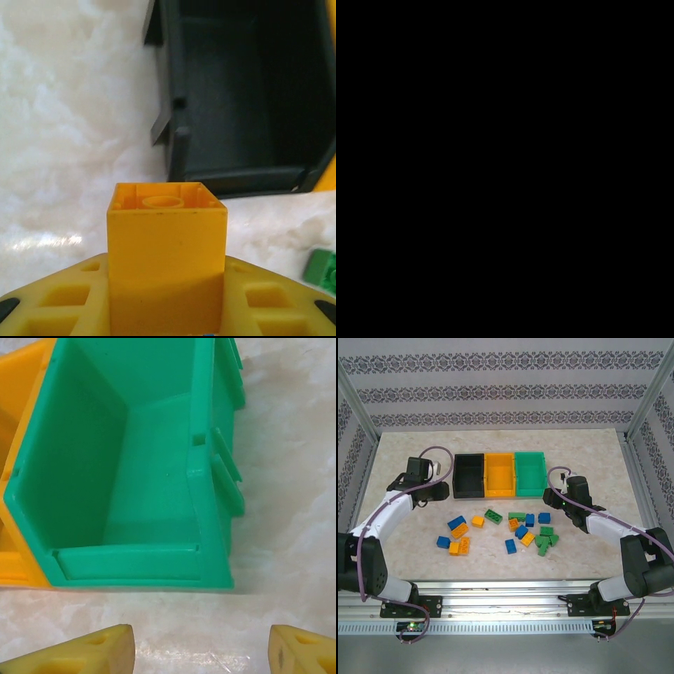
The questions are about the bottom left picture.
### What 3D move, in the hand's own frame, puts the fingertips on the green bin at (123, 469) (cm)? Format: JSON Count right and up and forward as positive.
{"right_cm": -6.4, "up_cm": 0.6, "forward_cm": 17.8}

